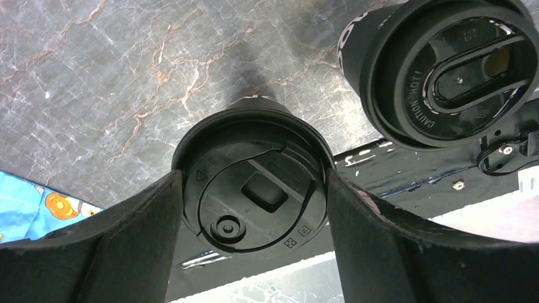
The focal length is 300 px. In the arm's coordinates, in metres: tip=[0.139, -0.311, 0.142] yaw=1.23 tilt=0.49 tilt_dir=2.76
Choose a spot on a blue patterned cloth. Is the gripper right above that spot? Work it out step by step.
Blue patterned cloth: pixel (15, 210)
Spot straight below the gripper: (254, 177)
Error right in the image ≈ -0.249 m
Error up in the image ≈ -0.111 m
Image right, in the arm's axes = (cos(yaw), sin(yaw)) = (cos(1.23), sin(1.23)) = (0.334, 0.942)
Image up, in the arm's axes = (-sin(yaw), cos(yaw)) = (-0.942, 0.334)
Move = error right · image right + error up · image up = -0.249 · (0.334, 0.942) + (-0.111) · (-0.942, 0.334) = (0.021, -0.272) m
New position = tip + move = (0.139, -0.311) + (0.021, -0.272) = (0.160, -0.583) m
Length of the move = √(0.021² + (-0.272)²) = 0.273 m
Lined up (within 0.02 m)? 0.273 ≥ 0.02, so no
